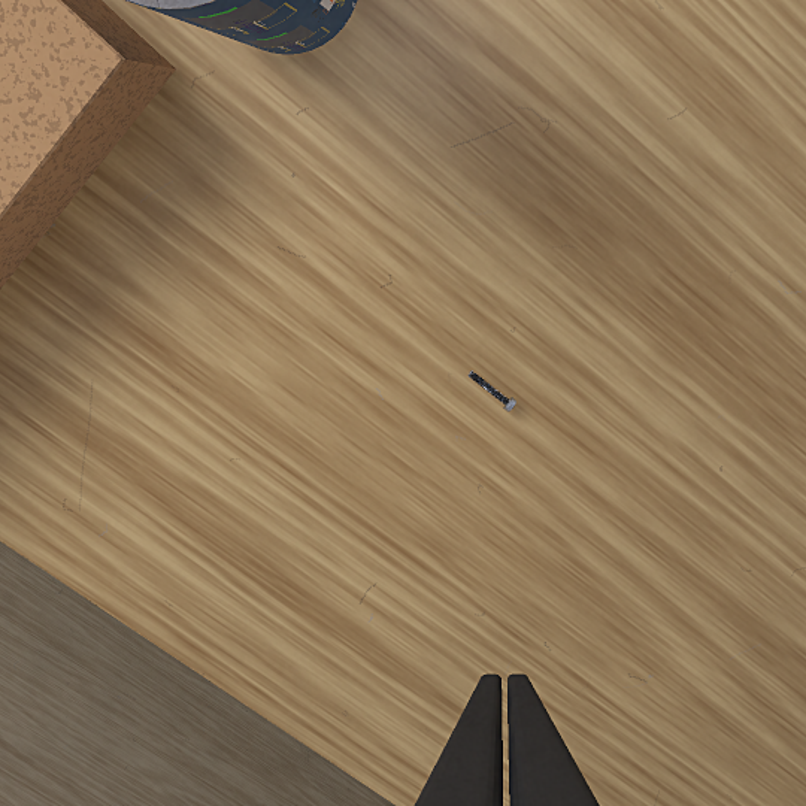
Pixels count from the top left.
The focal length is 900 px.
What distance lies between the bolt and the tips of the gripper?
approximately 20.2 centimetres
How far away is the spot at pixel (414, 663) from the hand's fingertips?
approximately 24.5 centimetres
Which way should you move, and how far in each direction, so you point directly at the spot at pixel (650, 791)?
right: 7.0 centimetres, down: 18.8 centimetres
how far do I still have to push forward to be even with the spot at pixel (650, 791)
approximately 21.4 centimetres
